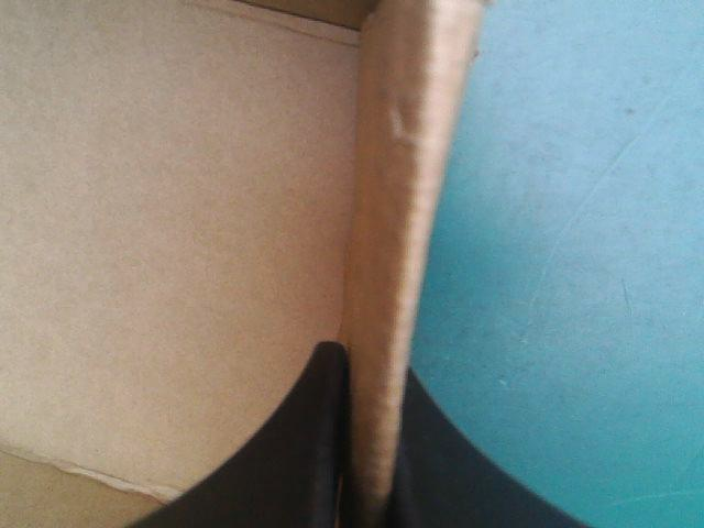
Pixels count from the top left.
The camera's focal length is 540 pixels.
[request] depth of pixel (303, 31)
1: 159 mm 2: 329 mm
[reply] 1
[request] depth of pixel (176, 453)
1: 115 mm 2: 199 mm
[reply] 2
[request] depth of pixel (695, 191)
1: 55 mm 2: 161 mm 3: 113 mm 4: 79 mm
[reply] 2
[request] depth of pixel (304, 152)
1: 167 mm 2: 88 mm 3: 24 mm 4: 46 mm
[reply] 1
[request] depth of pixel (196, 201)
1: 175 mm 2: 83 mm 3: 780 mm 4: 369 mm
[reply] 1
